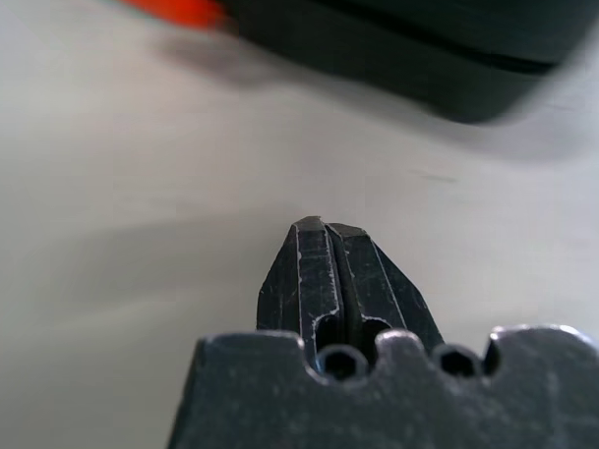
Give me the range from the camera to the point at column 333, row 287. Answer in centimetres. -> 6.8 centimetres
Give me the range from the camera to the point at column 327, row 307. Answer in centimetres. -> 6.4 centimetres
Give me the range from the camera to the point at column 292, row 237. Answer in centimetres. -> 8.0 centimetres
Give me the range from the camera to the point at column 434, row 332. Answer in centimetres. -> 6.1 centimetres
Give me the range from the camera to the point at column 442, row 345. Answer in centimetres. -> 5.8 centimetres
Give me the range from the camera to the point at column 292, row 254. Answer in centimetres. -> 7.5 centimetres
